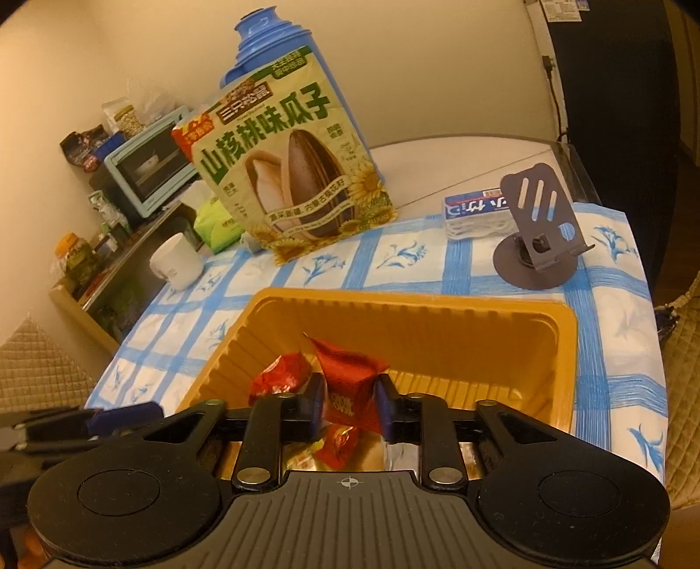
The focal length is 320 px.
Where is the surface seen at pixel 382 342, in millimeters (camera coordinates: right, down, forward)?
(25, 31, 254)

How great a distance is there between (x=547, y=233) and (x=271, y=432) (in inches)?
10.05

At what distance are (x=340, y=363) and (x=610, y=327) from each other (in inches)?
8.69

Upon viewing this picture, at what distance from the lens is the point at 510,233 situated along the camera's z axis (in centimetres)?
31.8

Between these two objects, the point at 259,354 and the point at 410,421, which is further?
the point at 259,354

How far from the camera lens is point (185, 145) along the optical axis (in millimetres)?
325

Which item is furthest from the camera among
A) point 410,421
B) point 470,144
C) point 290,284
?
point 470,144

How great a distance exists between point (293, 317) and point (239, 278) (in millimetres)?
235

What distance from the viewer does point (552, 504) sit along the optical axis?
4.2 centimetres

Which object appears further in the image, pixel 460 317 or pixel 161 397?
pixel 161 397

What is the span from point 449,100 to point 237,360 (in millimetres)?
931

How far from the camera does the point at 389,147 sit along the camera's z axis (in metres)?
0.642

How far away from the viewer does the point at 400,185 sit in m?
0.492

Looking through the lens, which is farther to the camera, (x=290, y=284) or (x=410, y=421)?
(x=290, y=284)

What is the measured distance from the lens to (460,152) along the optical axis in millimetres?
501

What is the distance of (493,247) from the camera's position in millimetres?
317

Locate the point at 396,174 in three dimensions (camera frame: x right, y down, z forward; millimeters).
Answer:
(80, -218, 527)

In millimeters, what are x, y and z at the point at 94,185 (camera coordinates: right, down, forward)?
(-1023, -470, 954)

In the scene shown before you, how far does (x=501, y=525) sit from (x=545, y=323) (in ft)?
0.517

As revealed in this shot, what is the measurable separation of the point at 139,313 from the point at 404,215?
1263 millimetres

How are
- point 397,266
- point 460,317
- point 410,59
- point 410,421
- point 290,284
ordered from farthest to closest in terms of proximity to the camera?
point 410,59 > point 290,284 > point 397,266 > point 460,317 > point 410,421

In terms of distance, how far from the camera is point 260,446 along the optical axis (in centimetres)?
6.7

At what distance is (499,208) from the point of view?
0.308 m
